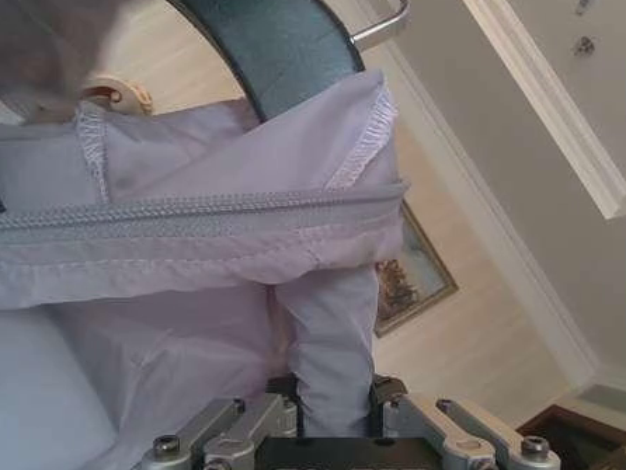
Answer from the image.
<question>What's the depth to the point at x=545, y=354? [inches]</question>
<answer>140.6</answer>
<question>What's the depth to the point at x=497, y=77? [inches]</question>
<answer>112.6</answer>
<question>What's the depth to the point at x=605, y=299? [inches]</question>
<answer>121.0</answer>
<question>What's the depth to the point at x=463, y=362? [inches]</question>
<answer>139.0</answer>
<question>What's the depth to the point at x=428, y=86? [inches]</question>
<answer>141.0</answer>
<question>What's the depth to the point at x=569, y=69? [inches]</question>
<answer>100.6</answer>
